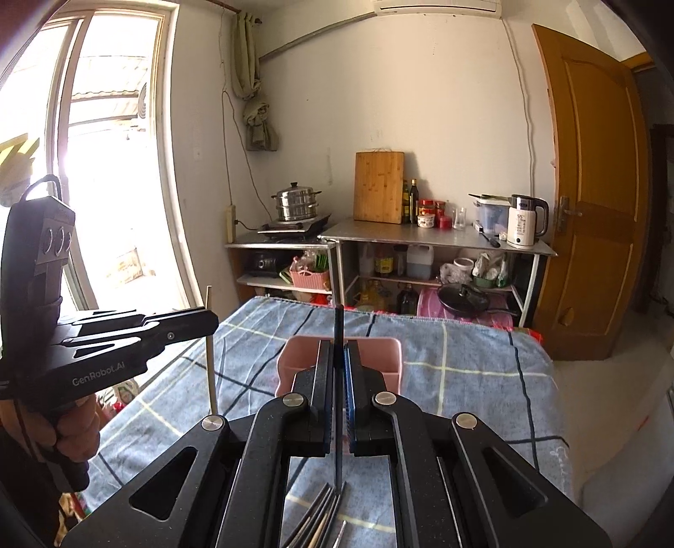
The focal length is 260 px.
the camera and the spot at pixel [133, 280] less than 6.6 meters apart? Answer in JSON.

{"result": true}

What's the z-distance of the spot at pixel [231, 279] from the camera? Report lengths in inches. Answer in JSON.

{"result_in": 63.1}

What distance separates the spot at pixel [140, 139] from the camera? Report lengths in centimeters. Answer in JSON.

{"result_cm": 201.2}

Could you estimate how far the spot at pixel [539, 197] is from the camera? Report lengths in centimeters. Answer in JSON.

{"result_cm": 114.8}

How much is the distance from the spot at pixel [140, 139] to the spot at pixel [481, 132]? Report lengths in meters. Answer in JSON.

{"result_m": 3.328}

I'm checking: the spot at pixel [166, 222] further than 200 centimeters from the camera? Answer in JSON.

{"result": false}

